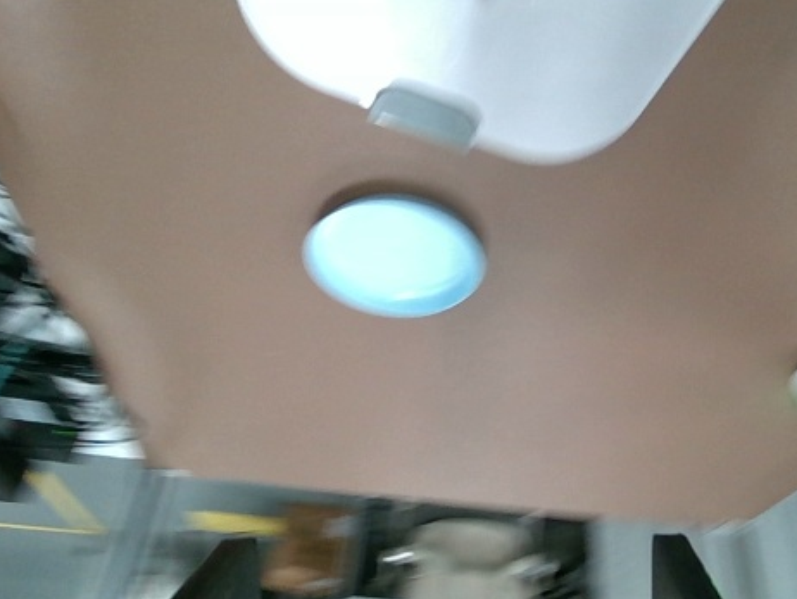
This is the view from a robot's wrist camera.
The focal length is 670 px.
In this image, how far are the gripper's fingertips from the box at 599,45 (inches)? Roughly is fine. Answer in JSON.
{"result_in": 12}
